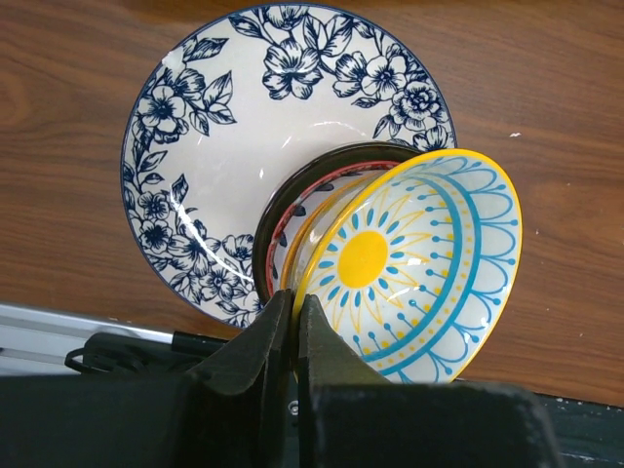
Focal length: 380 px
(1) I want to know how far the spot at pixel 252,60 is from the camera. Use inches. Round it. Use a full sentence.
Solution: Along the camera's viewing axis, the spot at pixel 252,60 is 9 inches out.
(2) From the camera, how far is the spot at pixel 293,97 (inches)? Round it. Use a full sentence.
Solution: The camera is separated from the spot at pixel 293,97 by 9 inches.
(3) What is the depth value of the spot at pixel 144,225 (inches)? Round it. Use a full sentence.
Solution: From the viewpoint of this photo, the spot at pixel 144,225 is 9 inches away.
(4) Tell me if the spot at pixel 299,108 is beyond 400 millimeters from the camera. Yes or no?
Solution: no
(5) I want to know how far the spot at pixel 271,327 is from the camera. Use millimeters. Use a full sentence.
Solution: The spot at pixel 271,327 appears at a camera distance of 103 millimeters.
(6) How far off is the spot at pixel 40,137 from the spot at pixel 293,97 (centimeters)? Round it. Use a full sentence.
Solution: Taking depth into account, the spot at pixel 293,97 and the spot at pixel 40,137 are 19 centimeters apart.
